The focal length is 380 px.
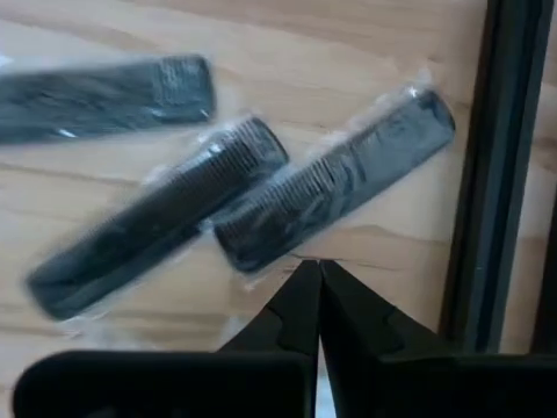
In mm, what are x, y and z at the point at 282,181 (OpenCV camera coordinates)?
(2, -13, 177)

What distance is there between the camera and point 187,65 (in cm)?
17.1

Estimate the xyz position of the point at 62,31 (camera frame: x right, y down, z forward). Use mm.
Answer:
(-95, -78, 165)

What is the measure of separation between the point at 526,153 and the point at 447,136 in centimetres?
3.6

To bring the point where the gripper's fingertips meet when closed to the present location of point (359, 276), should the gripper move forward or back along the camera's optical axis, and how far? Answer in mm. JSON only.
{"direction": "forward", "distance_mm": 75}

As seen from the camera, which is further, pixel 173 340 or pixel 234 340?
pixel 173 340

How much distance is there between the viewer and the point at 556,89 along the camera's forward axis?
0.607ft

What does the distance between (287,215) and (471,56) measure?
0.397ft

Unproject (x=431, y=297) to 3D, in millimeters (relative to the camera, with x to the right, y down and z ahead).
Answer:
(77, 45, 188)

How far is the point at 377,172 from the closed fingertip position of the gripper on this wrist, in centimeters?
8.9

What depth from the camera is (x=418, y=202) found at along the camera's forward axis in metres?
0.185

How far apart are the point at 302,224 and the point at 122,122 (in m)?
0.094

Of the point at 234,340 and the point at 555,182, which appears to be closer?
the point at 234,340

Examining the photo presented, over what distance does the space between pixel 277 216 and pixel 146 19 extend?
0.107 metres

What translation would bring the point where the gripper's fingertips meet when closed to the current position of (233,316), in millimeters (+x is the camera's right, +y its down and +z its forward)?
(-33, 32, 70)

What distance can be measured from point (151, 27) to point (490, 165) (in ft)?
0.554

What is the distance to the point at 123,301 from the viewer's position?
0.567 ft

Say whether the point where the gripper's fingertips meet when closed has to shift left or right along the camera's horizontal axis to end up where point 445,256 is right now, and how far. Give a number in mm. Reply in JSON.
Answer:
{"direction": "right", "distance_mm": 72}

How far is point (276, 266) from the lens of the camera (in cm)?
18.0

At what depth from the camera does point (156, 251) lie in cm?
17.3

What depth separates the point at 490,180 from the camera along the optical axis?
177 mm

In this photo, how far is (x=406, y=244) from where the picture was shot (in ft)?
0.609

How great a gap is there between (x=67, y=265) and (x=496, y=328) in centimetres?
20.1

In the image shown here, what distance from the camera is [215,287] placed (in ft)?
0.581

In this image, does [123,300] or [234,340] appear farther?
[123,300]
